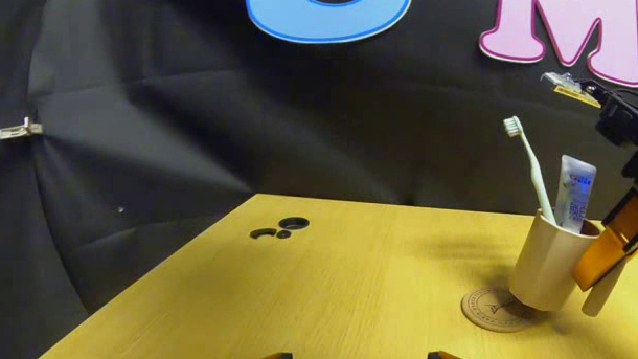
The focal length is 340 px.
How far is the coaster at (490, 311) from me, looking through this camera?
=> 308 mm
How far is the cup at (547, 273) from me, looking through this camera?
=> 264 mm
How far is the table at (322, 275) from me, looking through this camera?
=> 415 mm
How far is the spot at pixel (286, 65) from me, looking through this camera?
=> 566 mm
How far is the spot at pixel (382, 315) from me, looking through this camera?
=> 323 mm
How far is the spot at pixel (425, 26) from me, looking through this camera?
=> 480 mm
